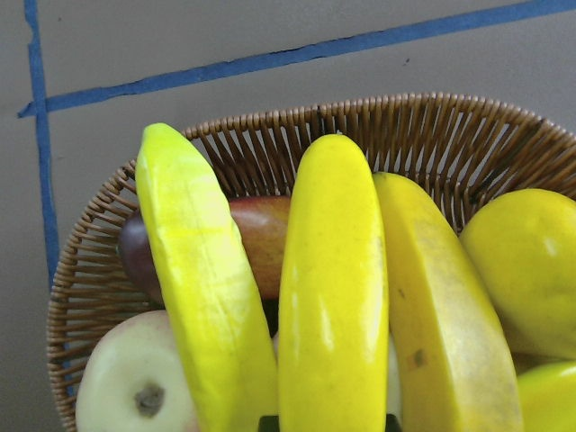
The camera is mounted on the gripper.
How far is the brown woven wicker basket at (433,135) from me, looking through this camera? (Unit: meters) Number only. 0.219
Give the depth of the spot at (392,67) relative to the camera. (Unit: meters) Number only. 0.252
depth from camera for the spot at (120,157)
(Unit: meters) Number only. 0.273
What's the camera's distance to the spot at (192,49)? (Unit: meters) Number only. 0.269
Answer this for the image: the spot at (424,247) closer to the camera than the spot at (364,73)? yes
